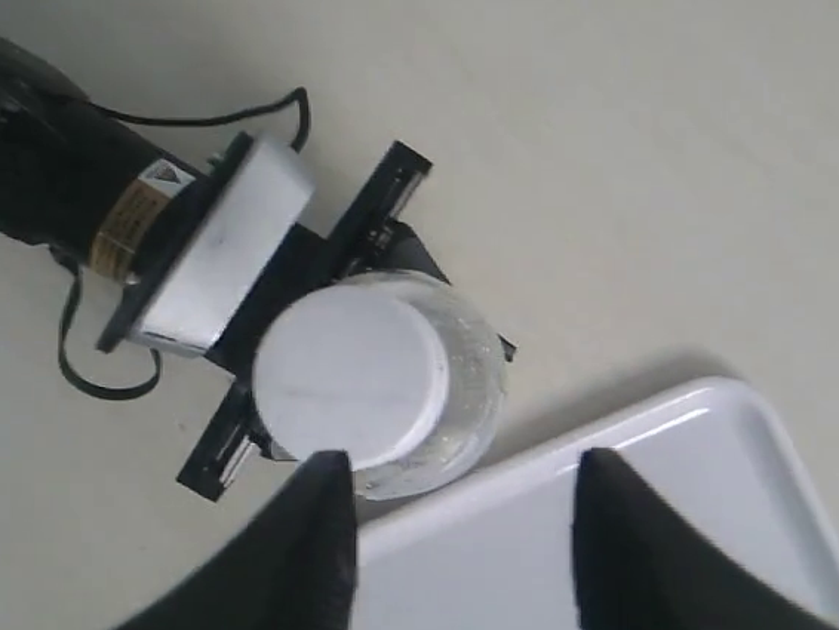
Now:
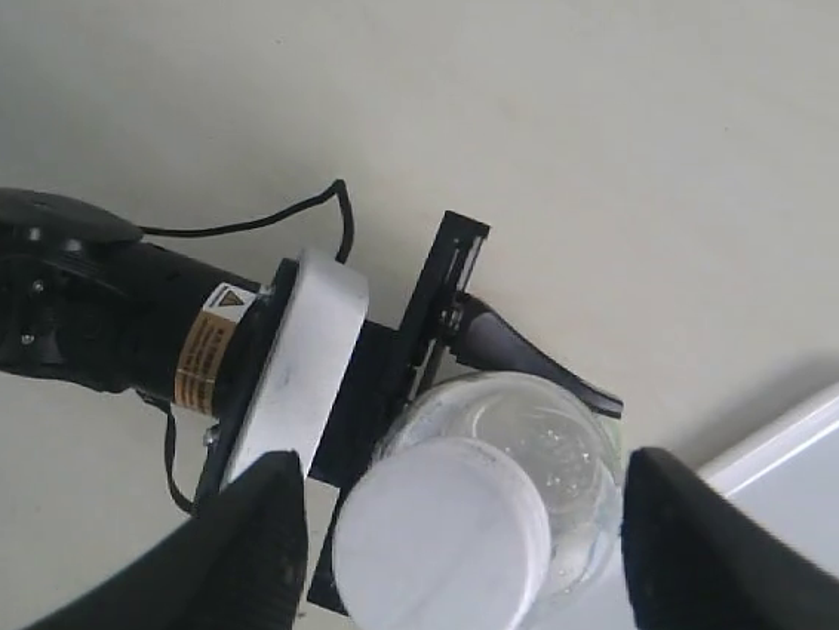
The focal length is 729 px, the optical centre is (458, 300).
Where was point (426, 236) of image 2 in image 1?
[364, 174]
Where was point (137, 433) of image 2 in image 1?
[30, 307]
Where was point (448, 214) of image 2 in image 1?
[396, 143]
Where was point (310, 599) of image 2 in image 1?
[180, 480]
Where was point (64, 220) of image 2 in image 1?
[17, 63]
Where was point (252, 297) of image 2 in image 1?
[190, 178]
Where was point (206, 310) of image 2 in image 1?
[142, 180]
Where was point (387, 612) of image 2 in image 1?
[295, 416]
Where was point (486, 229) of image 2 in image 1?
[428, 165]
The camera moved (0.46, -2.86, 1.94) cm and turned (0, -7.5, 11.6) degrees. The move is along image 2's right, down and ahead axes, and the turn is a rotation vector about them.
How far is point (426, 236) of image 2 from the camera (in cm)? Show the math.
In image 1: (364, 174)
Lens distortion: small
With the camera's turn undone = (364, 174) rotated by (0, 7.5, -11.6) degrees = (436, 187)
Parallax in y = 187 - 236 = -49 px
Pixels from centre = 187 - 300 = -113 px
Depth = (focal length * move down - pixels from centre * move ahead) / parallax = (729 * (-2.86) - (-113) * 1.94) / (-49) = (-2084.94 - (-219.22)) / (-49) = -1865.72 / (-49) = 38.1 cm
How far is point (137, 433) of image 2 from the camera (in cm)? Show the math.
In image 1: (30, 307)
Lens distortion: small
With the camera's turn undone = (30, 307) rotated by (0, 7.5, -11.6) degrees = (158, 378)
Parallax in y = 378 - 433 = -55 px
Pixels from centre = 378 - 300 = 78 px
Depth = (focal length * move down - pixels from centre * move ahead) / parallax = (729 * (-2.86) - 78 * 1.94) / (-55) = (-2084.94 - 151.32) / (-55) = -2236.26 / (-55) = 40.7 cm
